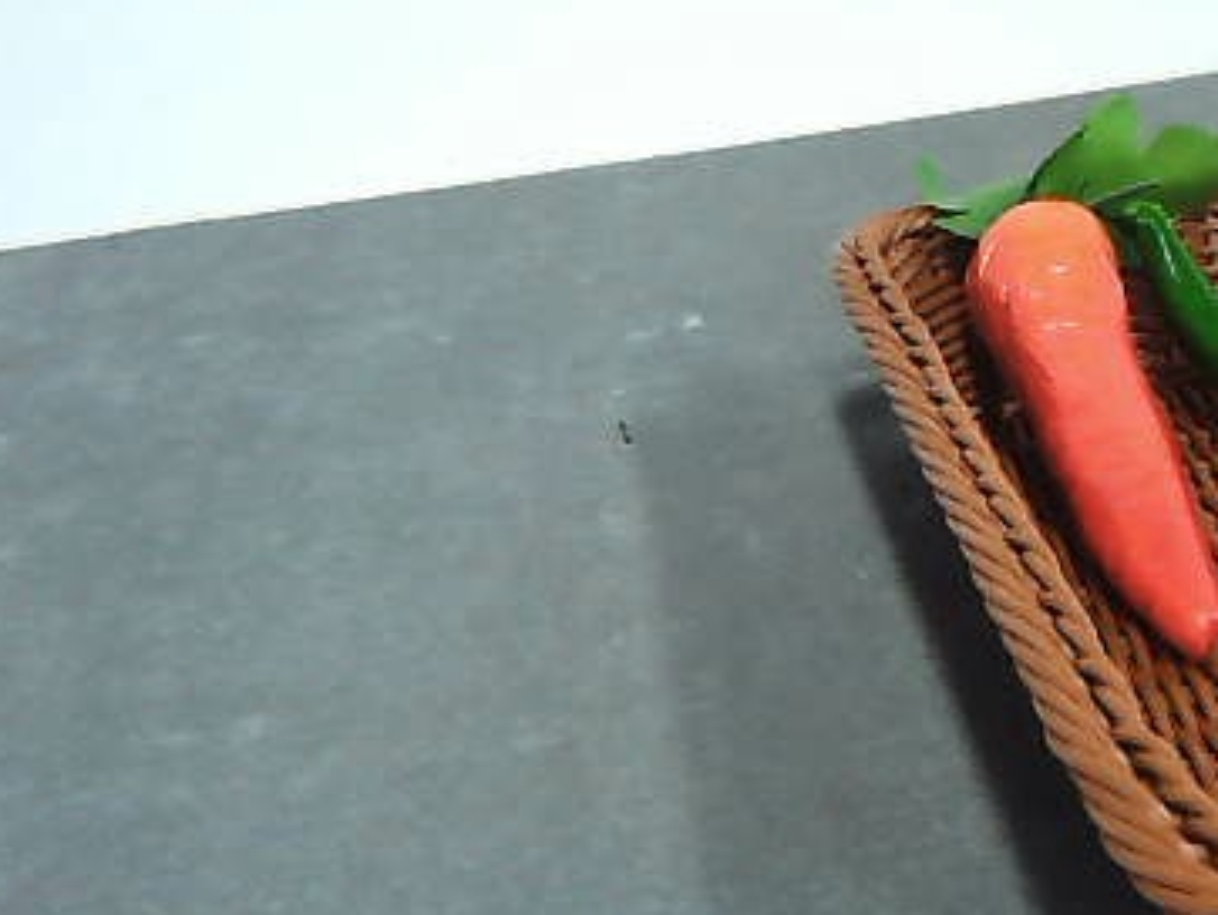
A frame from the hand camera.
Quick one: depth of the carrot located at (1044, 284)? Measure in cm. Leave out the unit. 38.3
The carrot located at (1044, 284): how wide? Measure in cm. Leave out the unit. 2.9
